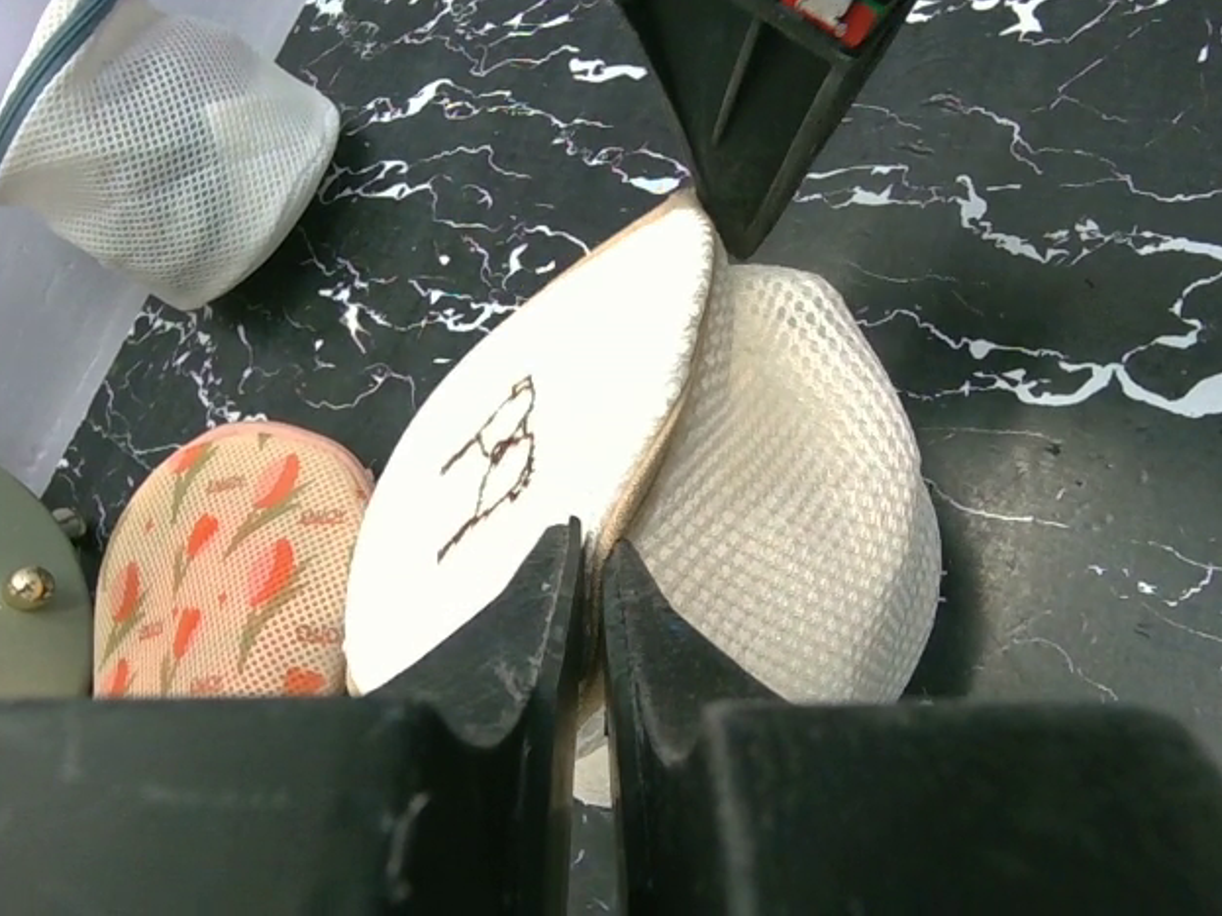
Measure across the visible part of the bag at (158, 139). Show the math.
Actual size: about 13.8 cm
Opposite edges: (96, 256), (219, 28)
Size in the image = sqrt((219 - 96)^2 + (256 - 28)^2) = 259 px
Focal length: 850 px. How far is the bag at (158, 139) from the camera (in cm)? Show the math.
Depth = focal length * actual size / size in the image = 850 * 13.8 / 259 = 45.3 cm
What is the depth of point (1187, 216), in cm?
27.3
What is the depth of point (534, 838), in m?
0.07
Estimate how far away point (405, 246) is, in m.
0.46
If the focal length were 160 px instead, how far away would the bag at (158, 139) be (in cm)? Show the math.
Depth = focal length * actual size / size in the image = 160 * 13.8 / 259 = 8.5 cm
